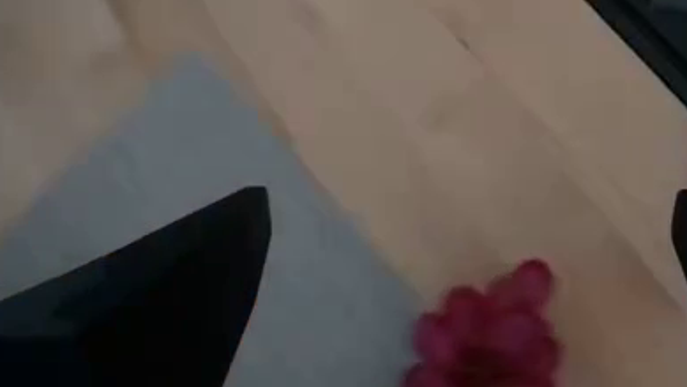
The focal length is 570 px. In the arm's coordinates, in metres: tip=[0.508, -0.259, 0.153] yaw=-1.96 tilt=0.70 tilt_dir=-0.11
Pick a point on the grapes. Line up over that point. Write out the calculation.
Grapes: pixel (483, 354)
Spot straight below the gripper: (533, 270)
Offset right in the picture ≈ -0.020 m
Offset up in the picture ≈ -0.032 m
Picture right, in the arm's axes = (cos(yaw), sin(yaw)) = (cos(-1.96), sin(-1.96)) = (-0.379, -0.925)
Picture up, in the arm's axes = (-sin(yaw), cos(yaw)) = (0.925, -0.379)
Move = offset right · picture right + offset up · picture up = -0.020 · (-0.379, -0.925) + (-0.032) · (0.925, -0.379) = (-0.022, 0.031) m
Goal = tip + move = (0.508, -0.259) + (-0.022, 0.031) = (0.486, -0.228) m
Length of the move = √((-0.022)² + 0.031²) = 0.038 m
Lined up before the move (within 0.02 m)? 0.038 ≥ 0.02, so no
